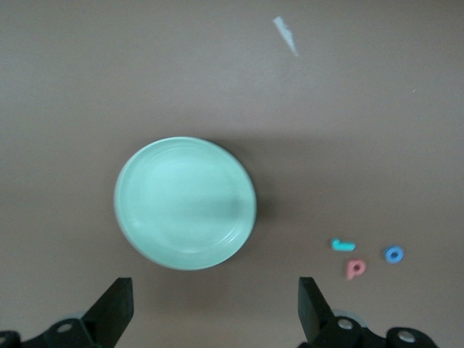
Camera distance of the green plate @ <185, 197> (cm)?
Roughly 41.6 cm

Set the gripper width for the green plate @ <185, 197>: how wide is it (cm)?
Roughly 20.0 cm

